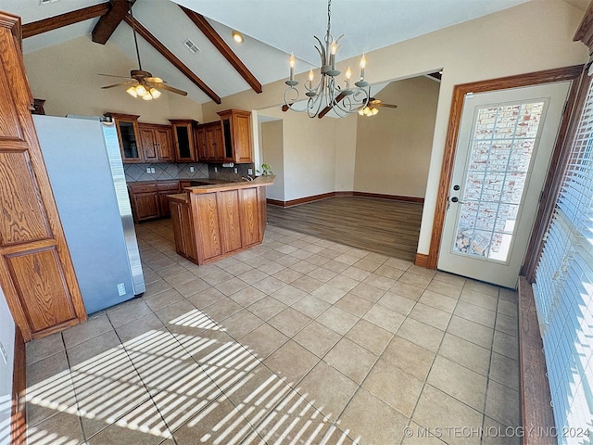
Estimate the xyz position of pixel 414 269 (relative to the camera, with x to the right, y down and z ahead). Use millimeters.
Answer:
(1536, 608, 3105)

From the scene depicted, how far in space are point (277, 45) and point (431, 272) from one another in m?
3.67

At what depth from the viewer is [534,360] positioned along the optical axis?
4.98 ft

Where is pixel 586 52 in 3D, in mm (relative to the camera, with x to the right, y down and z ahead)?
(2400, -1405, 1974)

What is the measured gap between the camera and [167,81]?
5.72 m

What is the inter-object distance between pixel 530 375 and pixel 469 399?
1.22 ft

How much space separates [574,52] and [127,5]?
5587mm

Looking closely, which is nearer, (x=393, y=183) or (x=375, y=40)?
(x=375, y=40)

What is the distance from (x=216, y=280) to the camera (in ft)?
9.37

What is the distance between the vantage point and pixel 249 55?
4.09 meters

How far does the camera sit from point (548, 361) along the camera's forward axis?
56.1 inches

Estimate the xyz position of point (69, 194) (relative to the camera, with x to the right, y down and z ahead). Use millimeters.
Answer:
(-1841, -230, 1941)

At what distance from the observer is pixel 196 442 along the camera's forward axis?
1242 millimetres

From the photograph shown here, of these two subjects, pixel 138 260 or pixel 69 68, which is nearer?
pixel 138 260

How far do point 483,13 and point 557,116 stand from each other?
3.89 ft

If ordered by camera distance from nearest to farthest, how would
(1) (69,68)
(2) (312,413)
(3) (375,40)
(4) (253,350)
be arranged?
(2) (312,413), (4) (253,350), (3) (375,40), (1) (69,68)

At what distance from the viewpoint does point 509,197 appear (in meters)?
2.51

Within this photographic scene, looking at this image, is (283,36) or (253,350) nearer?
(253,350)

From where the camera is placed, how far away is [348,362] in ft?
5.65

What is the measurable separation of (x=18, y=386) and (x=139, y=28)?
218 inches

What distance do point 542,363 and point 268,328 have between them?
1860 millimetres

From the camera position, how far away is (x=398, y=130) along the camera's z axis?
7227mm

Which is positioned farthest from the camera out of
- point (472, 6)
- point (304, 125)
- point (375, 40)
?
point (304, 125)
